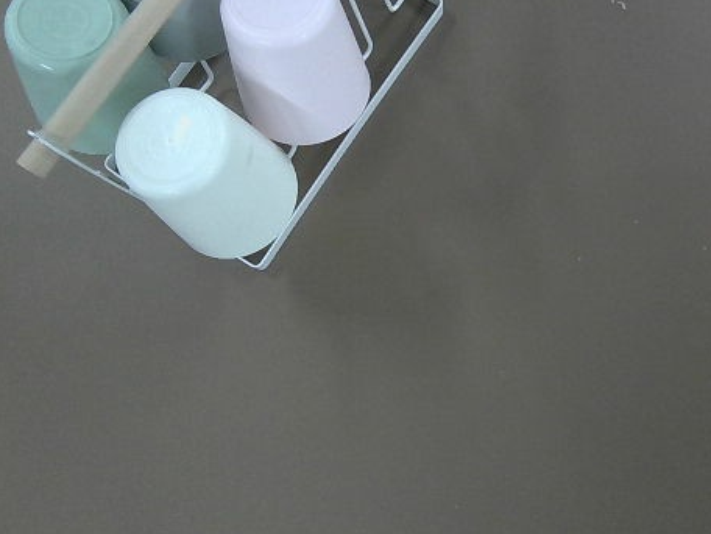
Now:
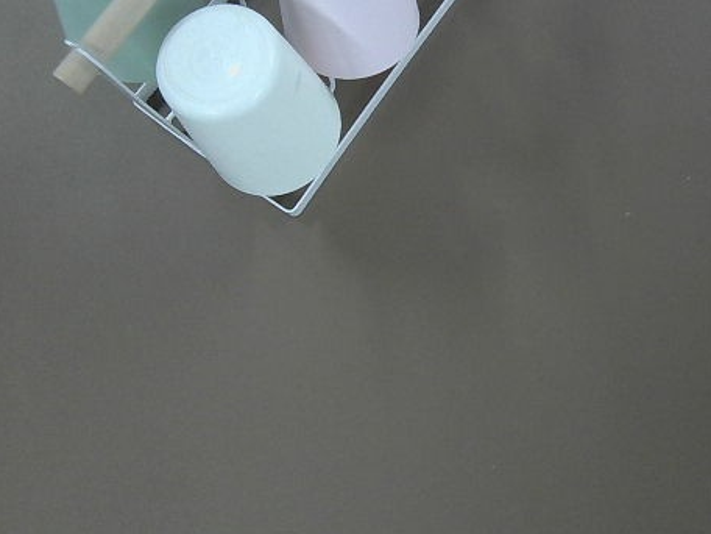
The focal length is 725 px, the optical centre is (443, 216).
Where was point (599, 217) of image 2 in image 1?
[552, 263]
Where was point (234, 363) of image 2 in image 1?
[207, 414]
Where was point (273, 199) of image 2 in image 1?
[238, 258]
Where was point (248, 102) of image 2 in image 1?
[201, 180]
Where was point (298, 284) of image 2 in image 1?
[266, 336]
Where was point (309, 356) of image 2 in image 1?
[278, 406]
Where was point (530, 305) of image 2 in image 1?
[489, 349]
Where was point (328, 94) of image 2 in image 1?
[284, 162]
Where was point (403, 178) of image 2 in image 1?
[364, 231]
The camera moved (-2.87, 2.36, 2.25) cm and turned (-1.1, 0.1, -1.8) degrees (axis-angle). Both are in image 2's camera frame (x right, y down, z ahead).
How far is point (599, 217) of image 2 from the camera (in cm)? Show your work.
Same point in image 1: (552, 263)
Lens distortion: small
With the camera's turn undone = (552, 263) rotated by (1.1, -0.1, 1.8) degrees = (549, 252)
Disparity in x = 549 - 599 = -50 px
Pixels from centre = 549 - 443 = 106 px
Depth = (focal length * move right - pixels from centre * move ahead) / disparity = (725 * (-2.87) - 106 * 2.25) / (-50) = (-2080.75 - 238.5) / (-50) = -2319.25 / (-50) = 46.4 cm
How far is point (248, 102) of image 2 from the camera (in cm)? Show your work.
Same point in image 1: (201, 180)
Lens distortion: small
With the camera's turn undone = (201, 180) rotated by (1.1, -0.1, 1.8) degrees = (201, 158)
Disparity in y = 158 - 102 = 56 px
Pixels from centre = 158 - 216 = -58 px
Depth = (focal length * move down - pixels from centre * move ahead) / disparity = (725 * 2.36 - (-58) * 2.25) / 56 = (1711 - (-130.5)) / 56 = 1841.5 / 56 = 32.9 cm
